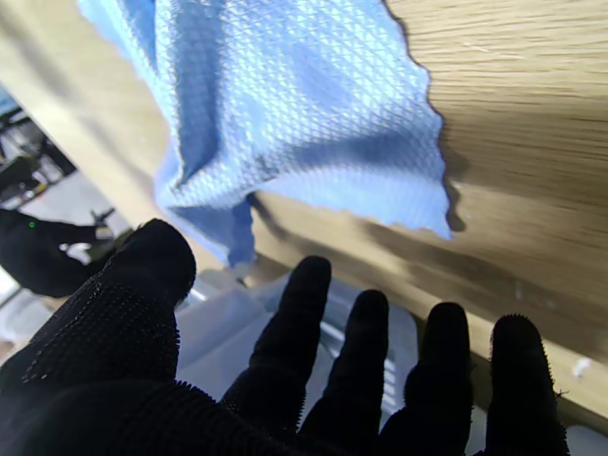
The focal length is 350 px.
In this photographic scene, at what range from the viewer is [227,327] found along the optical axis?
0.681ft

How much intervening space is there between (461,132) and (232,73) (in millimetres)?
87

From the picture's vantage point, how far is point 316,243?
23.7cm

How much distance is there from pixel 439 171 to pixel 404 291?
98 millimetres

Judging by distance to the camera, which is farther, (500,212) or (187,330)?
(187,330)

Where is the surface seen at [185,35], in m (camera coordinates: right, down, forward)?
(-0.041, -0.068, 0.126)

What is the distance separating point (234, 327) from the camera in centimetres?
20.8

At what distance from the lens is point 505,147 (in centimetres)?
9.9

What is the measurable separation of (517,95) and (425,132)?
1.17 inches

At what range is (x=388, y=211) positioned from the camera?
0.15 metres

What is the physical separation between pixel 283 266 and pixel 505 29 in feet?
0.86

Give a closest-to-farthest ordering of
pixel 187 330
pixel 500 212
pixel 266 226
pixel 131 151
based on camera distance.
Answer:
pixel 500 212 → pixel 187 330 → pixel 266 226 → pixel 131 151

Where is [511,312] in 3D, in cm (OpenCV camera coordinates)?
(9.2, 3.7, 14.5)

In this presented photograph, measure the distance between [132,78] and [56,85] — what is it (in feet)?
0.77

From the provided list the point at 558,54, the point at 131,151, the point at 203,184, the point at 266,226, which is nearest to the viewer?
the point at 558,54

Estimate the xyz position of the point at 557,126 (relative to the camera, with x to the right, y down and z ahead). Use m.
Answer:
(0.066, -0.026, 0.085)

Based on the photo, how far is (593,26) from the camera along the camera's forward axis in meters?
0.07

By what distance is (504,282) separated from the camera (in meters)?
0.14

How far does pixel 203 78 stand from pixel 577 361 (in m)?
0.19

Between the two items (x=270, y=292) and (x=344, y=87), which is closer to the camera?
(x=344, y=87)

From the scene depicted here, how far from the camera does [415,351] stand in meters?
0.20

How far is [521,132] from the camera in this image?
9.3 centimetres

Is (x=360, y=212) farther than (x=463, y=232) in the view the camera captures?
Yes
